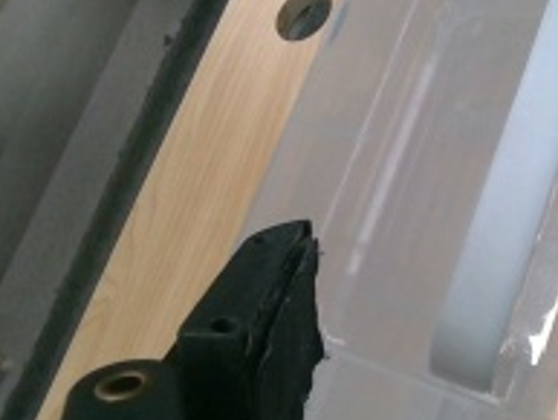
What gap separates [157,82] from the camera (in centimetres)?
158.9

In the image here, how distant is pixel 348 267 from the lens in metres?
0.390

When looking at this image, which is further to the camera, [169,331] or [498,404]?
[169,331]

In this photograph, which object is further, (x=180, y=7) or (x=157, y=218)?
(x=180, y=7)

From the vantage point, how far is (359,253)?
1.275 feet

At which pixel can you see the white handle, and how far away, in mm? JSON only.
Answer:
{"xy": [539, 131], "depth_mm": 111}

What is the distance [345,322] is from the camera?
0.377 metres

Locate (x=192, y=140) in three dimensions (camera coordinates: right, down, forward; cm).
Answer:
(-6.4, -5.4, 51.4)

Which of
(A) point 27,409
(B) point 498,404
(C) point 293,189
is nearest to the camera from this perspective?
(B) point 498,404

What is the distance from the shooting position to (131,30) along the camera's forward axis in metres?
1.722

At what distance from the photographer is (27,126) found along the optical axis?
5.947ft

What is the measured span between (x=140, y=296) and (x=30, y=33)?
1709mm

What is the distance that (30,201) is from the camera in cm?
168.5

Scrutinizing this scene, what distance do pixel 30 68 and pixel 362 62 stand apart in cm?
166.1

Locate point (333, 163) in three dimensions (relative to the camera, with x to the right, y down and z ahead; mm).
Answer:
(38, -31, 423)

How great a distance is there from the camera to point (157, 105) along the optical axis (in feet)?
5.117

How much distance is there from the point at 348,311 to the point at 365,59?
0.181 metres

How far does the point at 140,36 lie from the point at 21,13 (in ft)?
1.823
